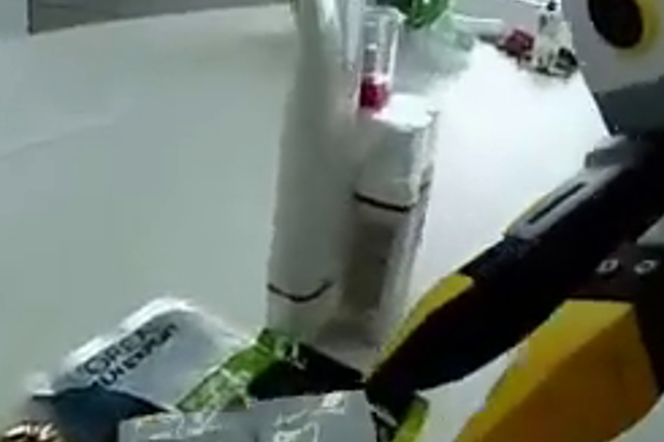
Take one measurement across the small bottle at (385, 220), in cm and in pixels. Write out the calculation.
Actual size: about 3.6 cm
Endpoints: (349, 215), (422, 226)
Size in pixels = sqrt((422 - 349)^2 + (226 - 215)^2) = 74 px
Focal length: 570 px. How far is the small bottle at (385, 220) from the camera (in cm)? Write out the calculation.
Distance from the camera = focal length * actual size / size in pixels = 570 * 3.6 / 74 = 27.7 cm
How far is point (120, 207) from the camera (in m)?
0.42
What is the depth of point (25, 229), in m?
0.38
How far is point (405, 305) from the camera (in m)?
0.32
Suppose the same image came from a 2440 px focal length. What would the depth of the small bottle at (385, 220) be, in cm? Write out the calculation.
Distance from the camera = focal length * actual size / size in pixels = 2440 * 3.6 / 74 = 118.7 cm
